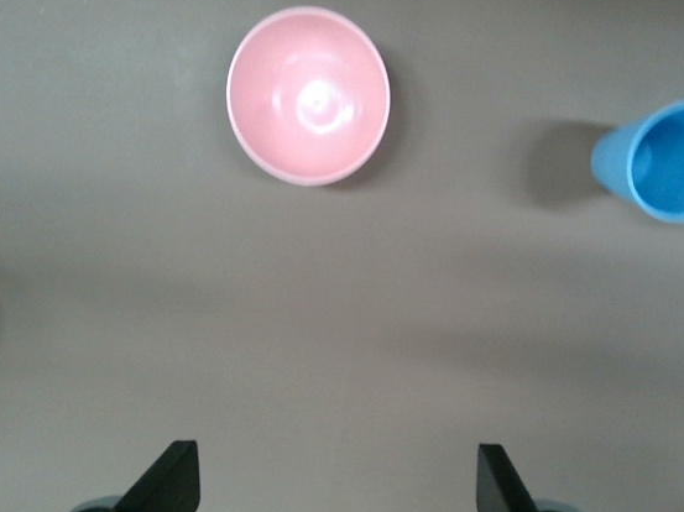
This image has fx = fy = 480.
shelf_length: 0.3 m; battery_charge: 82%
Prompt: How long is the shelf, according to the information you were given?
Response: The shelf is 0.3 m long.

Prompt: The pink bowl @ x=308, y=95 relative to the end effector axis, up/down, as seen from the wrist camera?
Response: From the hand camera's perspective, the pink bowl @ x=308, y=95 is offset from the gripper centerline by 19 cm up.

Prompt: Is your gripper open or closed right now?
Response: Open

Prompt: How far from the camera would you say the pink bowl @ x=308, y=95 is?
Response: The photo places the pink bowl @ x=308, y=95 at a depth of 43 cm.

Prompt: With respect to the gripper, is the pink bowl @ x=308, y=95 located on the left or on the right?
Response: To center on the pink bowl @ x=308, y=95, the arm must translate left.

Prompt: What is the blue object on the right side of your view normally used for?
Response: Holding drinks

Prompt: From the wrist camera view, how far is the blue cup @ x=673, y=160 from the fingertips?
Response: From the end effector fingertips to the blue cup @ x=673, y=160 it is 40 cm.

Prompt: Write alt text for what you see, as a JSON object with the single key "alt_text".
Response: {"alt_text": "A pink bowl and a blue cup on a plain grey surface, with two dark gripper fingers at the bottom edge."}

